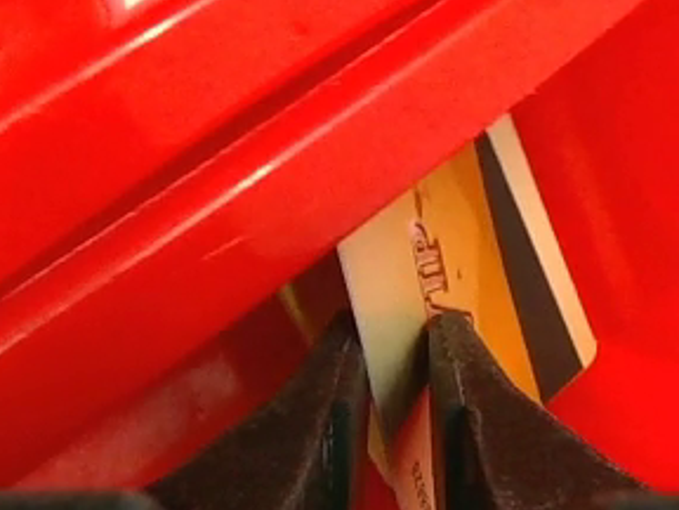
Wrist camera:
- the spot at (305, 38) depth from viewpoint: 68 mm
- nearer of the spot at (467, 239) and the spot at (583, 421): the spot at (467, 239)
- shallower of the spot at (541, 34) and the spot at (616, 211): the spot at (541, 34)
